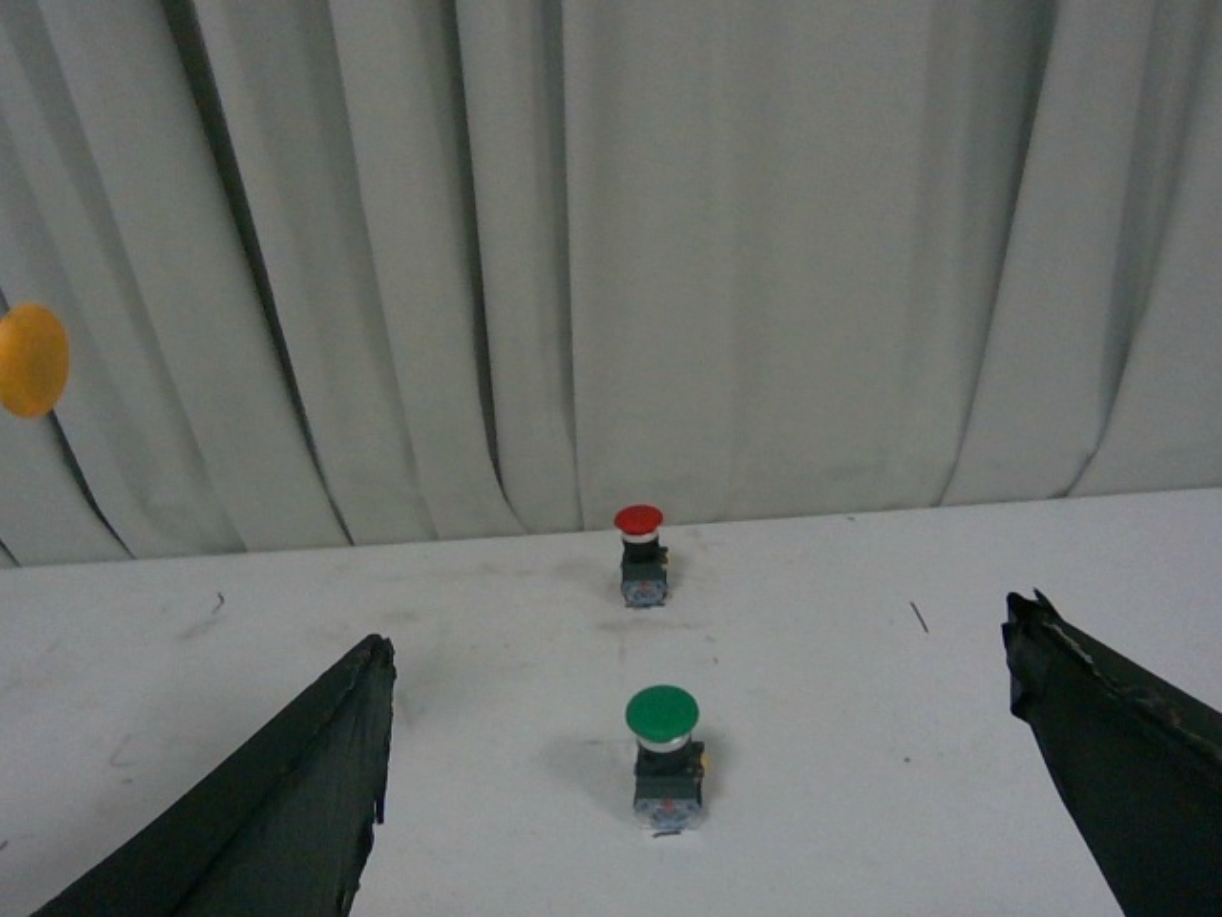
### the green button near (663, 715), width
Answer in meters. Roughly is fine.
0.04m

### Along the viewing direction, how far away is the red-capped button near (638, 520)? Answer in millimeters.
584mm

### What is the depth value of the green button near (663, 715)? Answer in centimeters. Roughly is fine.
39cm

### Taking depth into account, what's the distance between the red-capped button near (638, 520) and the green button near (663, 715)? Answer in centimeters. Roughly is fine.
21cm

